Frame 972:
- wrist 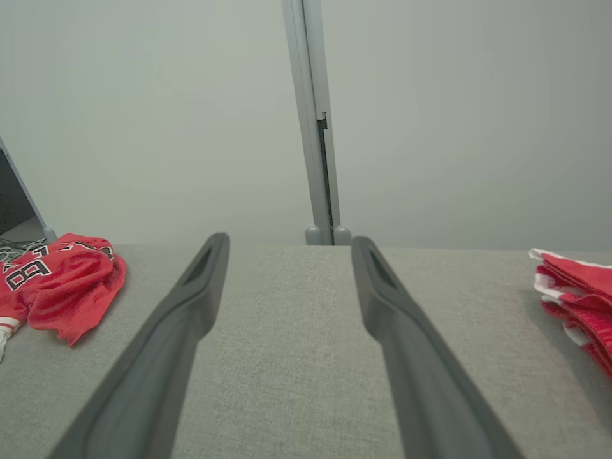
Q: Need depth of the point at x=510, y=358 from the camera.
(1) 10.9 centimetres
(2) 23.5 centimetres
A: 2
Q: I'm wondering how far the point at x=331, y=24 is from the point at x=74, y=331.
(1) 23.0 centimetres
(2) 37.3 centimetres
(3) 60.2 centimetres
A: 3
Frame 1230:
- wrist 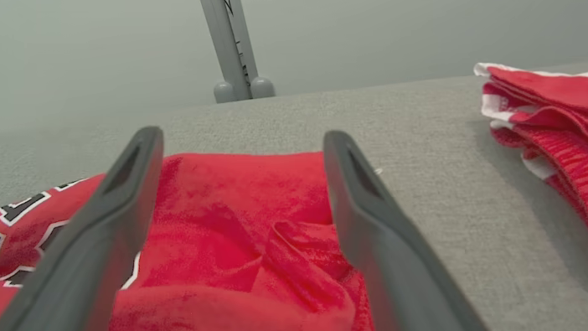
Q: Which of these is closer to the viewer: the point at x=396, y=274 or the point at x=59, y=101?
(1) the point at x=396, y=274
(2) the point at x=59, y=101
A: 1
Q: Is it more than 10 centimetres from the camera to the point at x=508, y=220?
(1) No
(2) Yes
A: 2
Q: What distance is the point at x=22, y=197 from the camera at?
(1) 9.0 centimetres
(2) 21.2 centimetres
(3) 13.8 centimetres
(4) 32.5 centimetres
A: 4
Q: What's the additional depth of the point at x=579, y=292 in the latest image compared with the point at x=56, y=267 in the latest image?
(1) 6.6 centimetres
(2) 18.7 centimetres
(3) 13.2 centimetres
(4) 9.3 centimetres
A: 3
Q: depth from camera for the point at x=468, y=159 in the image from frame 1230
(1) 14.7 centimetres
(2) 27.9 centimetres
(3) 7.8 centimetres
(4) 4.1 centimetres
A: 2
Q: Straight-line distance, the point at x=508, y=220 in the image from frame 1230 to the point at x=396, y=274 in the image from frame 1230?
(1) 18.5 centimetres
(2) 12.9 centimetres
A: 1
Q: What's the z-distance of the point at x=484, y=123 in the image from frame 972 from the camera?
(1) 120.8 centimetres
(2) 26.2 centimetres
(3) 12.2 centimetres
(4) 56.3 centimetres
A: 4
